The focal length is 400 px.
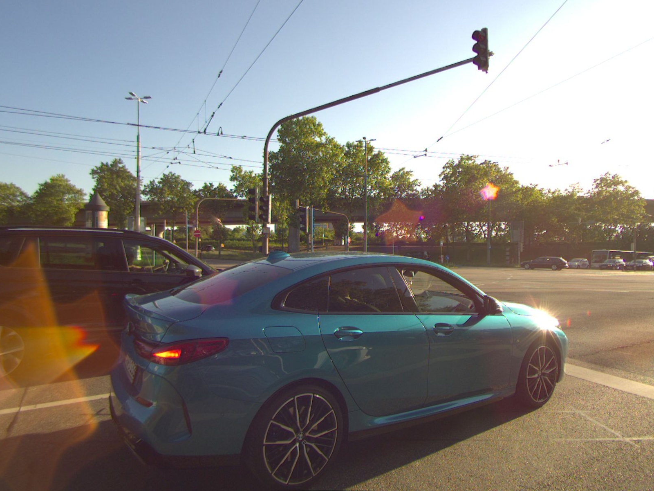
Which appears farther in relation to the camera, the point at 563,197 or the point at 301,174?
the point at 563,197

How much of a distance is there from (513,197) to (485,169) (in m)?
6.87

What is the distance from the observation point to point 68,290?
180 inches

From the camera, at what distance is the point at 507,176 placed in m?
79.1

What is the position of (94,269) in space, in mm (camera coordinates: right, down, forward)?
(-2809, 274, 4885)

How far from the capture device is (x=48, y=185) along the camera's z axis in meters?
75.1

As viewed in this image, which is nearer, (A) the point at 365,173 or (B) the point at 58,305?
(B) the point at 58,305

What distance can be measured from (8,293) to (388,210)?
75244mm

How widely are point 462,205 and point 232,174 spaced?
39.0m

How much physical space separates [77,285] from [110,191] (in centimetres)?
7263

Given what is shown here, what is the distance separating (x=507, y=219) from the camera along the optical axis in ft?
217

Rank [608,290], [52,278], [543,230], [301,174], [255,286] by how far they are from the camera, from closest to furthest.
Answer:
[255,286]
[52,278]
[608,290]
[301,174]
[543,230]

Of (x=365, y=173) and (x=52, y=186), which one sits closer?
(x=365, y=173)

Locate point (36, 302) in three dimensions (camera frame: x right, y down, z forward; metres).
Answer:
(-3.16, 0.60, 4.41)

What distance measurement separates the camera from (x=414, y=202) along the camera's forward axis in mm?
79706

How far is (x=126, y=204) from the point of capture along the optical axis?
76119 millimetres

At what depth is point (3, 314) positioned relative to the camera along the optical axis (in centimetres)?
427

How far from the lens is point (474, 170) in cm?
6603

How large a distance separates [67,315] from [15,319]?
502mm

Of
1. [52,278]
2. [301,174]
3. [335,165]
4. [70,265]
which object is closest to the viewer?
[52,278]

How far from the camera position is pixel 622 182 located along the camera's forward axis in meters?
77.6

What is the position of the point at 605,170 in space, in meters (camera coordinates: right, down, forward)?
(54.84, -14.28, 79.08)

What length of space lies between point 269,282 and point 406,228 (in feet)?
240
